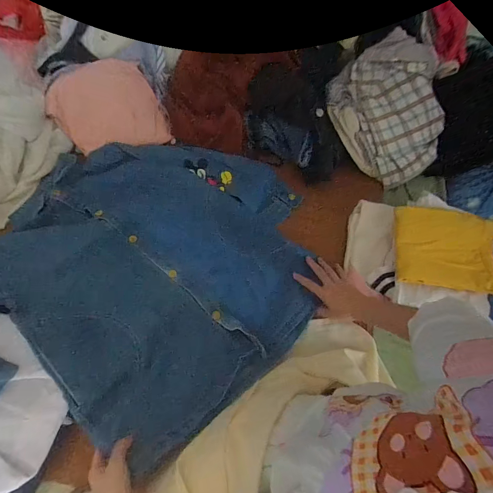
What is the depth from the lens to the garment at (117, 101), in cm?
76.7
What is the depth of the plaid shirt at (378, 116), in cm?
71.2
